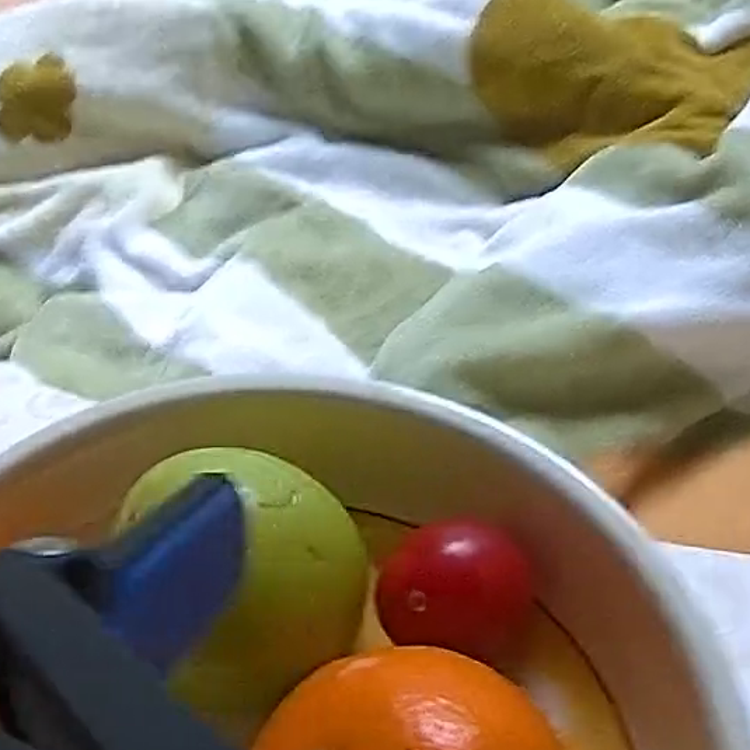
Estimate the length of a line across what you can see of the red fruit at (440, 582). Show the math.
Actual span ≈ 2.9 cm
Edges: (379, 571), (533, 601)
Span in the image = √((533 − 379)² + (601 − 571)²) = 157 px
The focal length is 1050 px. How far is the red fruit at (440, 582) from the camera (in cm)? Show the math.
Depth = focal length × actual span / span in the image = 1050 × 2.9 / 157 = 19.4 cm
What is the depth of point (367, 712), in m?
0.154
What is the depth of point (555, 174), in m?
0.546
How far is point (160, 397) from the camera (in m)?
0.219
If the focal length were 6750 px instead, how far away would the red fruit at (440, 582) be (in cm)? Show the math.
Depth = focal length × actual span / span in the image = 6750 × 2.9 / 157 = 124.7 cm
